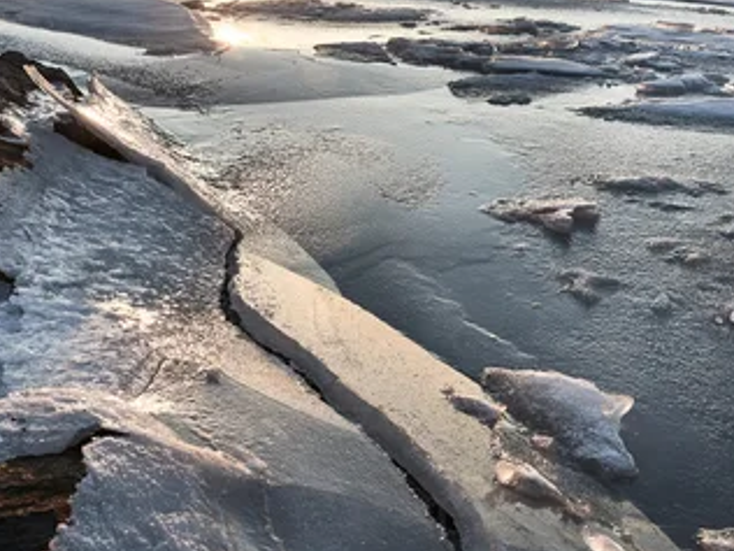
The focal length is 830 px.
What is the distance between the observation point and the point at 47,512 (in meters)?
2.08

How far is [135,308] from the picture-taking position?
3449 mm

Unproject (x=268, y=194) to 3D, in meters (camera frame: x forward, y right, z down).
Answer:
(5.23, -0.62, -0.52)

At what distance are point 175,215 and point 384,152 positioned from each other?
2175 millimetres

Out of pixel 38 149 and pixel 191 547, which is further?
pixel 38 149

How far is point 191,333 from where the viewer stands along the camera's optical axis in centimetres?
333

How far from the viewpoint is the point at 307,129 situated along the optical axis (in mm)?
6763

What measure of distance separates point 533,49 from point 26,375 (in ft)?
30.4

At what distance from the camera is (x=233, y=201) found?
16.4 ft

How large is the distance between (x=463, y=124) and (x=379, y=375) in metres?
4.32

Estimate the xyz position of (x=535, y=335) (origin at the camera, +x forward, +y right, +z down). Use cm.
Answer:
(370, 75, 26)

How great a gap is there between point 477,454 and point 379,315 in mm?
1118

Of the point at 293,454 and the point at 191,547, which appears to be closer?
the point at 191,547

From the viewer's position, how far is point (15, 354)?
2906 millimetres

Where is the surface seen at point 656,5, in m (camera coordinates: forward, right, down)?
(16.63, 5.99, -5.58)

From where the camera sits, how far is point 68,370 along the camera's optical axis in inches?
113

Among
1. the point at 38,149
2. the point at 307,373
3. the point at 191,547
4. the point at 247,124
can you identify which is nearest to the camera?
the point at 191,547

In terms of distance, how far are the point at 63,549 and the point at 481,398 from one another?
1626 mm

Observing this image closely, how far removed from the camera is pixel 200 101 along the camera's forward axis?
7.54m

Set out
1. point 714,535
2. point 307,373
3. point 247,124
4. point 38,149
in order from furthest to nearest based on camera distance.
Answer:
point 247,124 → point 38,149 → point 307,373 → point 714,535

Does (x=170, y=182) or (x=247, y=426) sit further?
(x=170, y=182)

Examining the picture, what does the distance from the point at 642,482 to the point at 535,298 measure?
1.35 meters

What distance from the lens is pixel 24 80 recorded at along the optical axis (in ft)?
19.1
